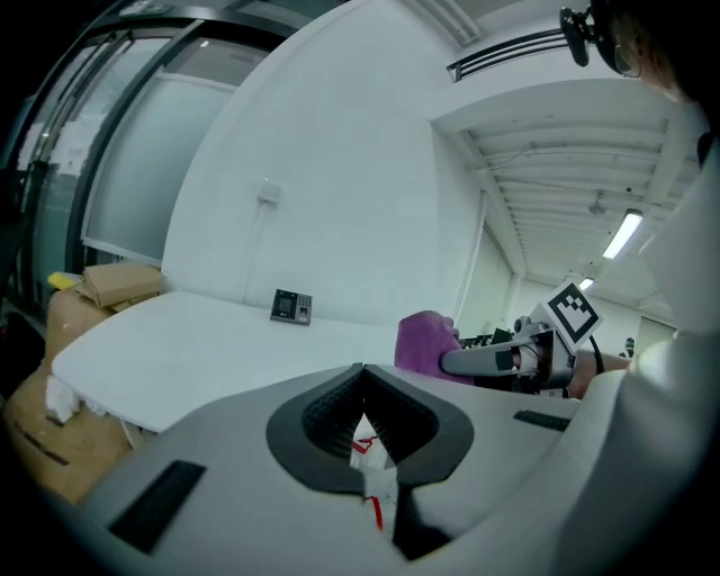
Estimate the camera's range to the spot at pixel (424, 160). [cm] 107.3 centimeters
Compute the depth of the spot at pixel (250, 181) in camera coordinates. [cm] 57.8 centimeters
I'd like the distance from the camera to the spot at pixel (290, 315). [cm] 61.8 centimeters
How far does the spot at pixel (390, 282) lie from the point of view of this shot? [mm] 1133 millimeters
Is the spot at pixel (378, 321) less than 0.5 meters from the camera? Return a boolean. false
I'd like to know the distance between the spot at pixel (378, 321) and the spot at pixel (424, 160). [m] 1.261 meters
